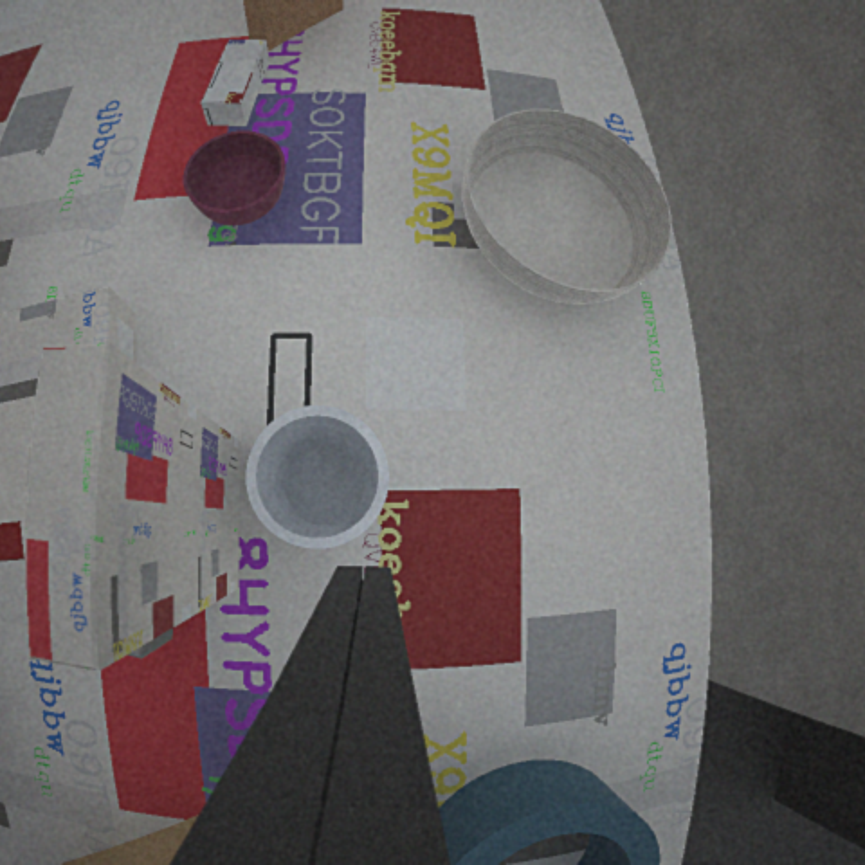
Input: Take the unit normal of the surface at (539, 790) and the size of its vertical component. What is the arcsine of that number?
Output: Roughly 0°.
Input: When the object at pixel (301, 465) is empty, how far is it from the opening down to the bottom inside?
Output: Roughly 0.051 metres.
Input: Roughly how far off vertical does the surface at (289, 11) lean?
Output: Roughly 0°.
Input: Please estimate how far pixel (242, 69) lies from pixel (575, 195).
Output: Roughly 0.198 metres.
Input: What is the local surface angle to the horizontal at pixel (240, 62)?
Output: Roughly 0°.
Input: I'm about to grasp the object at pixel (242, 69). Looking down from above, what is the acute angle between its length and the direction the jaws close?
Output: Roughly 85°.
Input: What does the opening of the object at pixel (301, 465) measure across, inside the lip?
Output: Roughly 0.041 metres.
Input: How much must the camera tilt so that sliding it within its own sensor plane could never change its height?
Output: Roughly 13°.
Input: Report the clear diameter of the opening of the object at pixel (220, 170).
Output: Roughly 0.048 metres.
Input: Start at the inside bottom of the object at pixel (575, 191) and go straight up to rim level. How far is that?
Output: Roughly 0.030 metres.
